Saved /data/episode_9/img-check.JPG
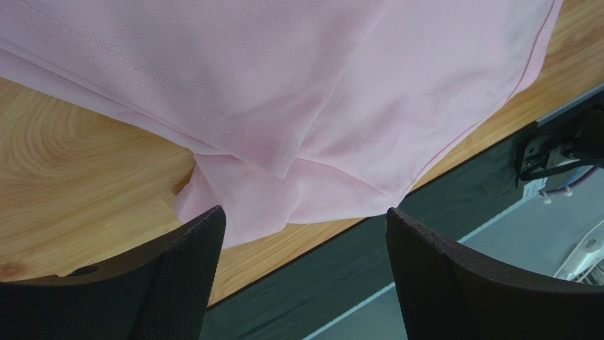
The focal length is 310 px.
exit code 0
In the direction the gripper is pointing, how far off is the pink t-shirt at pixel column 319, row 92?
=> Something like 86mm.
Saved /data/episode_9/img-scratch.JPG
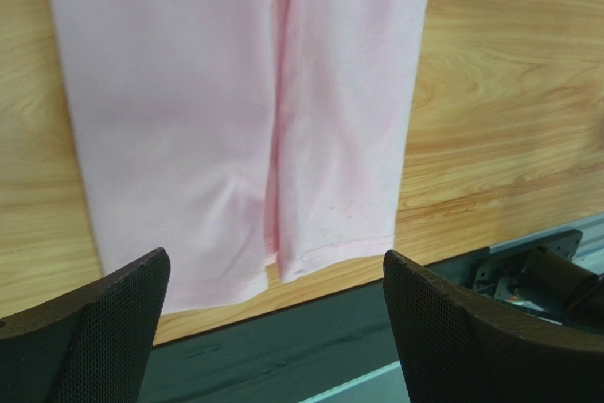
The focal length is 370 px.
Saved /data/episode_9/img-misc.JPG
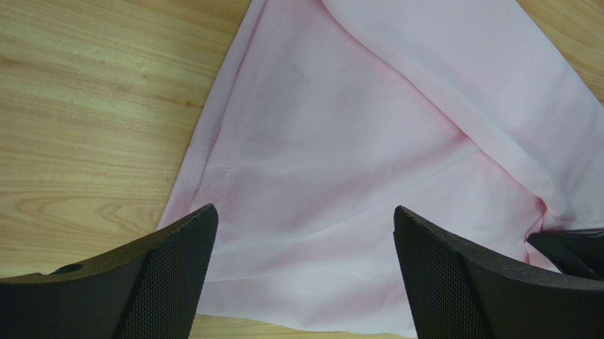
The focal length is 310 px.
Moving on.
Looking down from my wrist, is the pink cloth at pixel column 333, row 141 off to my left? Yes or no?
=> no
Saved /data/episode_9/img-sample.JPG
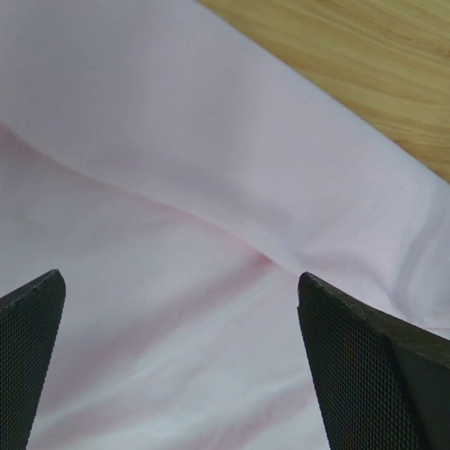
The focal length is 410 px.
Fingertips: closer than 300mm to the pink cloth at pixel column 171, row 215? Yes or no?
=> yes
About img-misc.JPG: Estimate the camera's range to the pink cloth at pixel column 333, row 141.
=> It's 240mm away.
